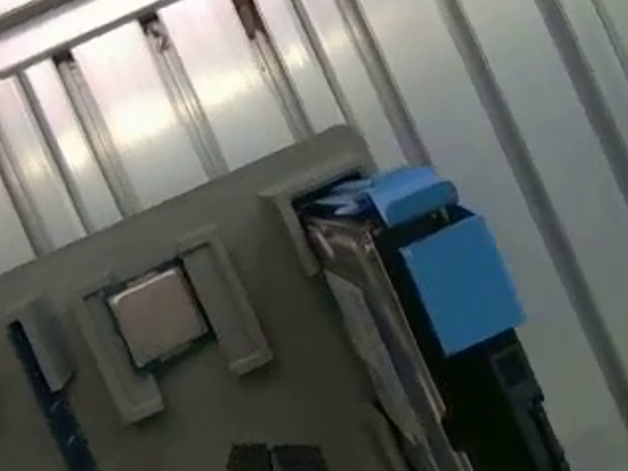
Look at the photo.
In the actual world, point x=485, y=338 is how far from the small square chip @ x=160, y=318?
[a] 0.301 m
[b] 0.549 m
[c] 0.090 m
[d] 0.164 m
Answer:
d
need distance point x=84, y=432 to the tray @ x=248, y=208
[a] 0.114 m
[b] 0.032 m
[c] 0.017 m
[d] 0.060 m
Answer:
a
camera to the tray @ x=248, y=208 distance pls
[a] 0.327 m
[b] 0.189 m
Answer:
a
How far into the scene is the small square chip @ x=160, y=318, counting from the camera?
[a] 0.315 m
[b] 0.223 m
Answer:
a
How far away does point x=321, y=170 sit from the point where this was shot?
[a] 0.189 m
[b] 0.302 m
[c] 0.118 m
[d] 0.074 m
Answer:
b
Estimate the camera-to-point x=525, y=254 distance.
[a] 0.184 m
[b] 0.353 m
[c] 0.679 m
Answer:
b
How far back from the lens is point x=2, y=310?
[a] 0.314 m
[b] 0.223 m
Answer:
a
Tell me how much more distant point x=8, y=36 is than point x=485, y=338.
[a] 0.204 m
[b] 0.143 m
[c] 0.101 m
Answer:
b
